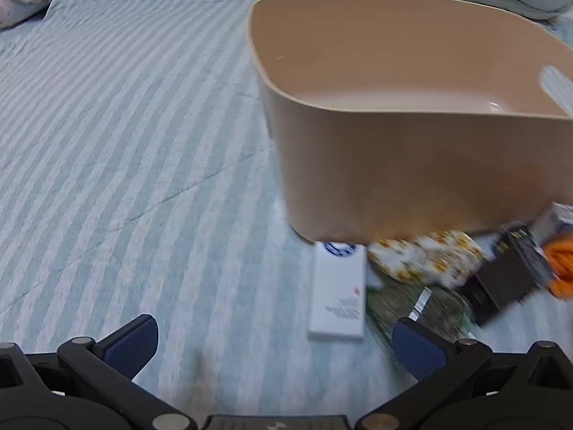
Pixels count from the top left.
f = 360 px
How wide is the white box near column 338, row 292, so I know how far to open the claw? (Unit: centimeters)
3.2 centimeters.
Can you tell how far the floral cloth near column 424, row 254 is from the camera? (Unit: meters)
0.190 meters.
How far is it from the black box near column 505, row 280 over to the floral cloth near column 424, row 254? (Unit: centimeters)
6.1 centimeters.
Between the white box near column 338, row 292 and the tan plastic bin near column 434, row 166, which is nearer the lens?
The tan plastic bin.
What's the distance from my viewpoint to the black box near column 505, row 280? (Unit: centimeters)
18.7 centimeters.
